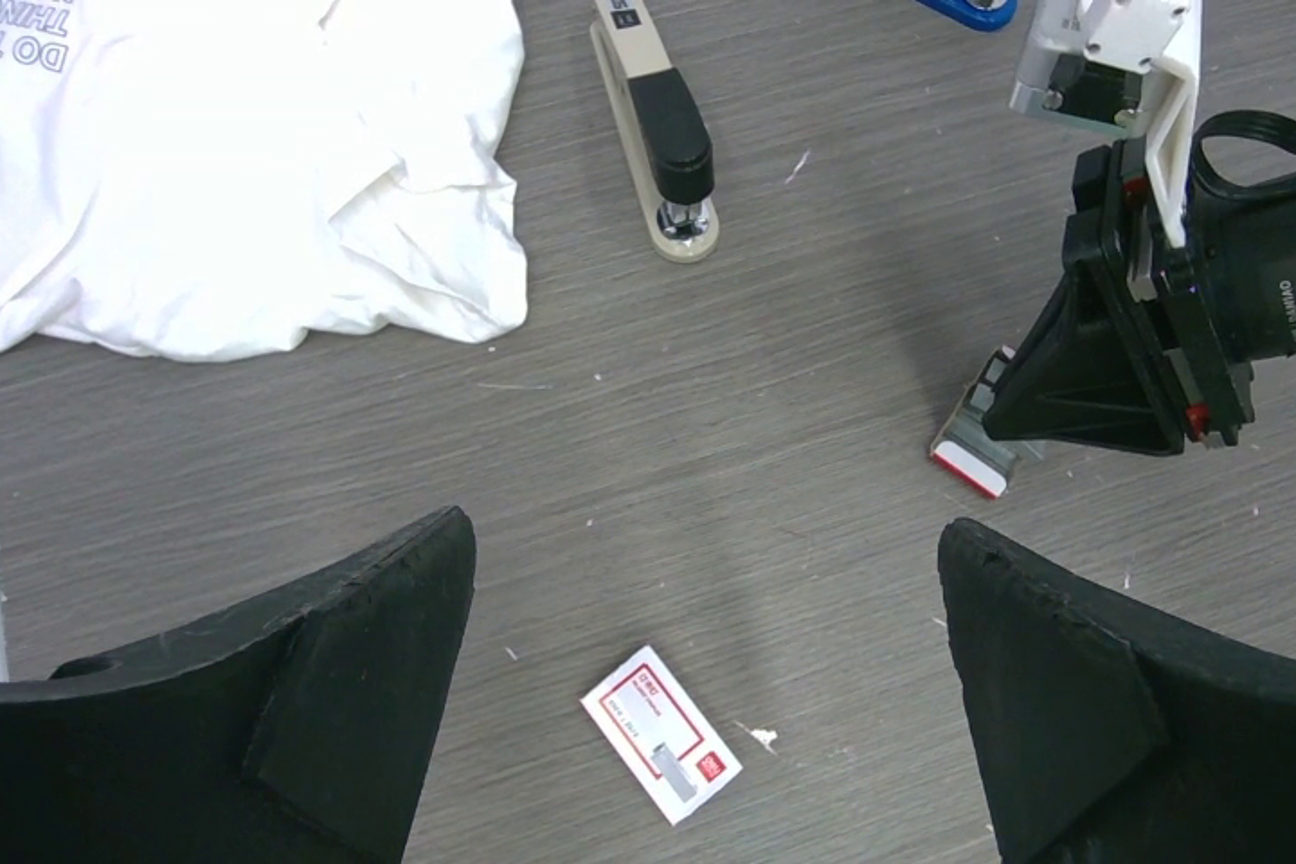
how wide would u say the white-and-red box is
Measure in mm. Number only.
Answer:
38
Check the length of the white-and-red box. Measure in mm. Number only.
Answer:
66
How far into the scene is the stapler at 665,135, counting from the camera, in mm? Number only.
Answer:
347
How far away does the white-and-red box sit from the point where this was shot, in mm? Number only.
Answer:
337
